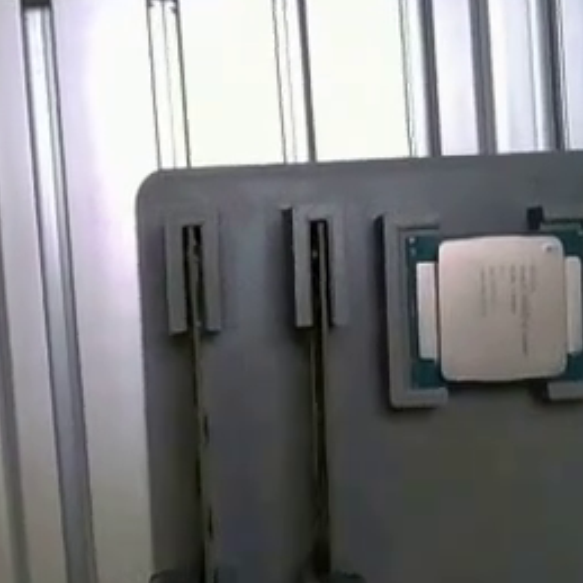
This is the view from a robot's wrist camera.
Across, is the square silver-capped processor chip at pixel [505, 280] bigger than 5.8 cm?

No

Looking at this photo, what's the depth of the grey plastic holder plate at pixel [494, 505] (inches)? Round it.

About 11 in.

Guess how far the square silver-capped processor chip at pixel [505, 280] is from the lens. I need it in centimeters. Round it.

It's roughly 26 cm from the lens.

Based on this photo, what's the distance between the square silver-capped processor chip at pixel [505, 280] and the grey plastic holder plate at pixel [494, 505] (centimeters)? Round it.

Best guess: 7 cm.

